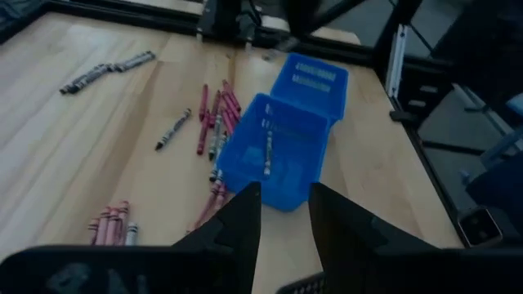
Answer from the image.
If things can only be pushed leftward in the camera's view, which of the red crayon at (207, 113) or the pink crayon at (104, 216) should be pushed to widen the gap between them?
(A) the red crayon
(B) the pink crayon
(B) the pink crayon
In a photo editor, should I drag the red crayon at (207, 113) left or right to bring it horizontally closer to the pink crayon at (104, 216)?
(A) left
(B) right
(A) left
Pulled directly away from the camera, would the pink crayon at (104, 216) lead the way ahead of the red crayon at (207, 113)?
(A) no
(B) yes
(A) no
